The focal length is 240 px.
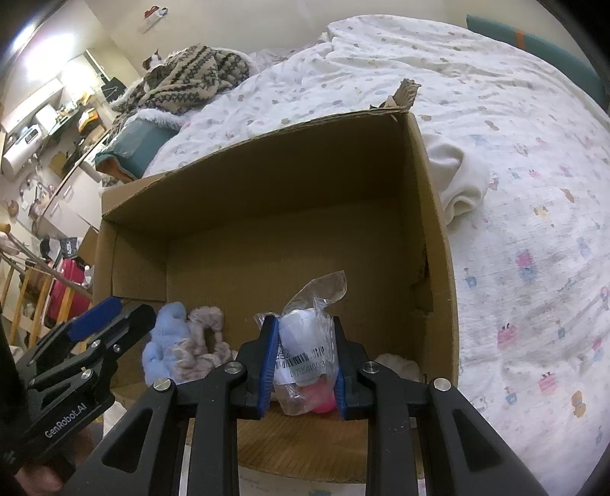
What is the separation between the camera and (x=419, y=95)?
1.116ft

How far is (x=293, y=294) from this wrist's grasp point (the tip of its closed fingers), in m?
0.074

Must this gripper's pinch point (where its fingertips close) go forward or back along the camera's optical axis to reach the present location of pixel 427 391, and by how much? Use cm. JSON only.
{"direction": "back", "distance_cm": 6.4}

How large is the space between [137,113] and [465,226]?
2.448ft

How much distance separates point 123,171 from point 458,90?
778 mm

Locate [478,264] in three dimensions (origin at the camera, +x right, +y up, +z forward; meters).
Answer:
(0.161, 0.000, 0.172)

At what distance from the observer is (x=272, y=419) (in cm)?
14.7

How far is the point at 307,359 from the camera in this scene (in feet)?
0.374

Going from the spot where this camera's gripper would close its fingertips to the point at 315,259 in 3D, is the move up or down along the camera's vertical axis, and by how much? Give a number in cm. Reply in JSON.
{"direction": "up", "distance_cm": 4.1}

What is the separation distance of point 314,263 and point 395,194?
9.0cm

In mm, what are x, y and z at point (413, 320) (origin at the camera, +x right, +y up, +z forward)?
(82, -42, 159)

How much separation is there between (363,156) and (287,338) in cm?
11.5

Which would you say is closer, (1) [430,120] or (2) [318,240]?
(2) [318,240]

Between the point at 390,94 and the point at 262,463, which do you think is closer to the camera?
the point at 262,463

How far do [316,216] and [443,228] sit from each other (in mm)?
136

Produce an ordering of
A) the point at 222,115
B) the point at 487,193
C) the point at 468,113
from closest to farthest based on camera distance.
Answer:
the point at 487,193
the point at 468,113
the point at 222,115

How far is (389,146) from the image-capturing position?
0.118 m

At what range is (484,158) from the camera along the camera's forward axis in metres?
0.208

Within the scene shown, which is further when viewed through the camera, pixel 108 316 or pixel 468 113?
pixel 468 113

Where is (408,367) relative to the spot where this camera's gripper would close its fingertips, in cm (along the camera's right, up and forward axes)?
(6.9, -3.3, 0.7)

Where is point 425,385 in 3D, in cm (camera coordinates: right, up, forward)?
(4.5, -4.4, 6.9)

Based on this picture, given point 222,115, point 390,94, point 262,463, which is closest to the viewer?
point 262,463

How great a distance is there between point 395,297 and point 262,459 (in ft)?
0.488

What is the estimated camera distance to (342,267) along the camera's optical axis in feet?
0.630

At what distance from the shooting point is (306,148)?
125 millimetres

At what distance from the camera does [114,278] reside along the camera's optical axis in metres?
0.187

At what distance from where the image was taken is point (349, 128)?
106mm
